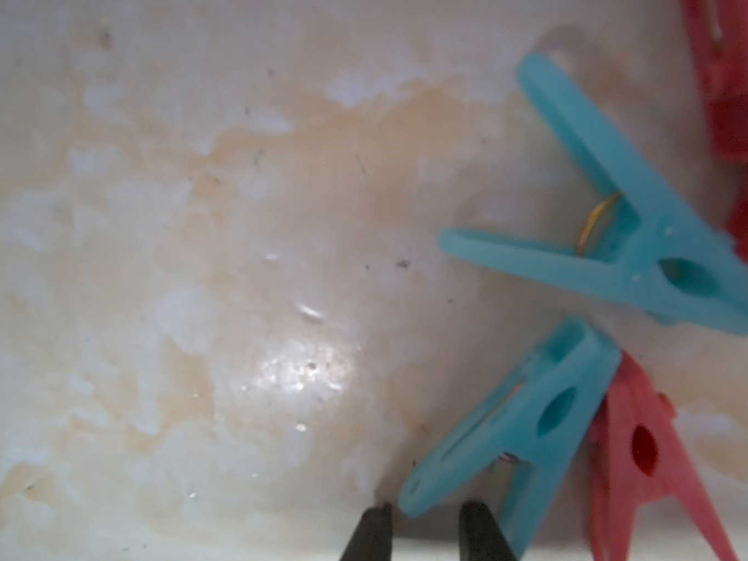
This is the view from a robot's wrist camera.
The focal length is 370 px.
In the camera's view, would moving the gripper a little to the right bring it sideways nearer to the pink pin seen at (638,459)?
yes
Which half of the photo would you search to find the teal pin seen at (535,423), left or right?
right
